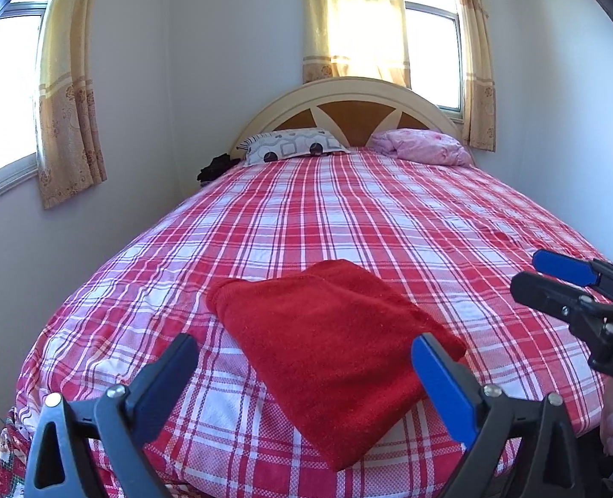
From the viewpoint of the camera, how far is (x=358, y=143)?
5.860 ft

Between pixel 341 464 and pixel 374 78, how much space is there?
202.1cm

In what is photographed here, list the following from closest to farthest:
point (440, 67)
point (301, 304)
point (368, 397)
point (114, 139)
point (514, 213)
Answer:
1. point (368, 397)
2. point (301, 304)
3. point (514, 213)
4. point (114, 139)
5. point (440, 67)

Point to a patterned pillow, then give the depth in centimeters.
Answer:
(294, 146), 140.2 centimeters

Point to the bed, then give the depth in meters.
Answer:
(396,227), 0.589 meters

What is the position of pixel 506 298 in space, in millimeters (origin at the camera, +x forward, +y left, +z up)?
(337, -335, -79)

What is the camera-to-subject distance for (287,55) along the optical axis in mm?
1552

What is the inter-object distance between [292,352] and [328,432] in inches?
3.29

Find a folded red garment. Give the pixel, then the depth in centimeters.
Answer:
[332, 333], 25.4 centimeters

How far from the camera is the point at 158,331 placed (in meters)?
0.313

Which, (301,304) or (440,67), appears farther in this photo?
(440,67)

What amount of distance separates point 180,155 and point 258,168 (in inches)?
44.59

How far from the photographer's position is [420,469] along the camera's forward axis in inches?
6.16

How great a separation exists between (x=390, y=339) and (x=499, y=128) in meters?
2.315

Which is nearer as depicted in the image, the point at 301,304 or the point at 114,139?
the point at 301,304

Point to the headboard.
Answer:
[345, 94]

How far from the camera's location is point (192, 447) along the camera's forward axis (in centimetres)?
18.1

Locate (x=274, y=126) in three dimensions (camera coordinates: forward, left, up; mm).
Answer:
(1776, 233, 913)

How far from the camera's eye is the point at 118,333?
0.301 metres

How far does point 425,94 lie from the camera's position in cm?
163.8

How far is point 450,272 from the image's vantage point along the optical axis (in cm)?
42.6
